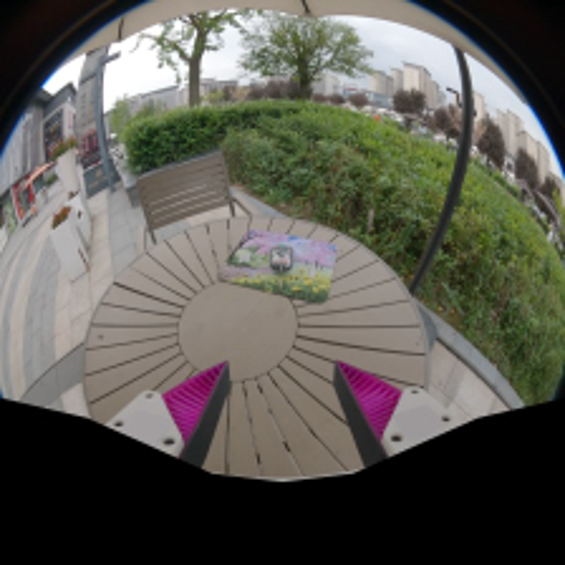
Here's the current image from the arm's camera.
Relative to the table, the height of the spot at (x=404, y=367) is 0 millimeters.
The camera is 378 millimeters above the table.
